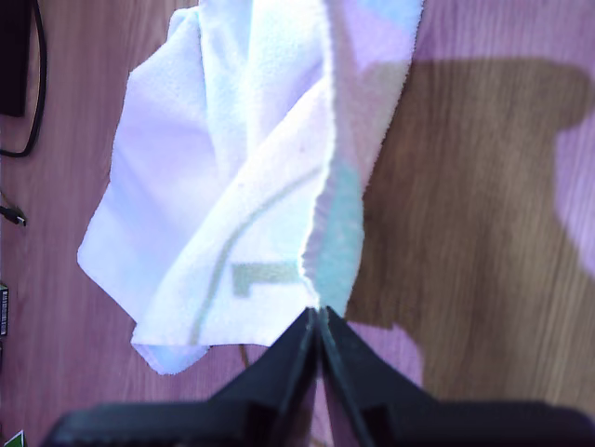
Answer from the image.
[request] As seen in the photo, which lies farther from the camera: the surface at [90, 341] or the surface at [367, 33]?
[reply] surface at [90, 341]
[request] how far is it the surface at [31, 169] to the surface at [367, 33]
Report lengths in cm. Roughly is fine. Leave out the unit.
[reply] 33
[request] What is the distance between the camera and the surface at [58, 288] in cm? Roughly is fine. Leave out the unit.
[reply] 36
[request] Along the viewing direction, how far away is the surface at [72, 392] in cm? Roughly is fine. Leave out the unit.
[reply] 36
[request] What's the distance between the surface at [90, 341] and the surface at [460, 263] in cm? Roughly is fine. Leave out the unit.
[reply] 30
